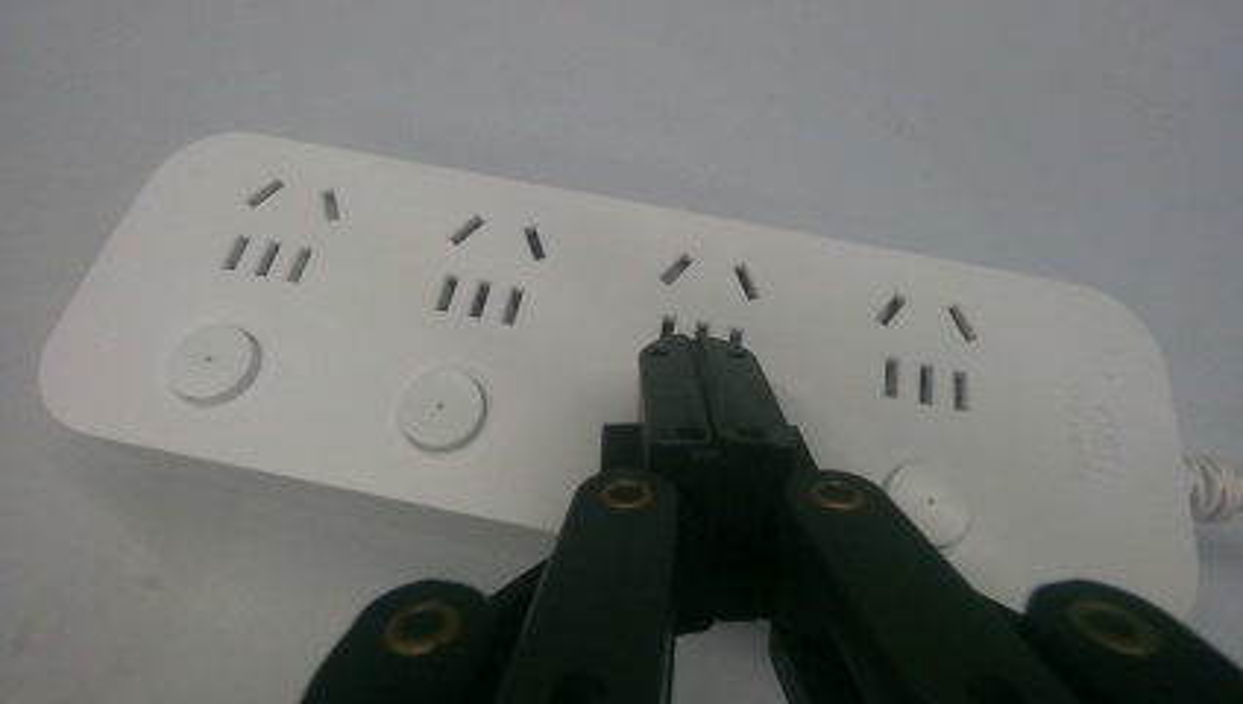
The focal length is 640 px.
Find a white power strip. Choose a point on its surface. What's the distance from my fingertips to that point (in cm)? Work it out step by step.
Where the fingertips would meet: pixel (670, 388), depth: about 11.2 cm
White power strip: pixel (359, 321), depth: about 11.6 cm
Forward = object depth - fingertip depth = 11.6 - 11.2 = 0.4 cm
Right of the fingertips: about -5.7 cm
Down from the fingertips: about -1.2 cm
Straight-line distance = sqrt(forward^2 + right^2 + down^2) = sqrt(0.4^2 + (-5.7)^2 + (-1.2)^2) = 5.8 cm
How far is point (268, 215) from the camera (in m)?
0.124
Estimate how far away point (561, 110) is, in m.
0.179
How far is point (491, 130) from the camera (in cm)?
17.5
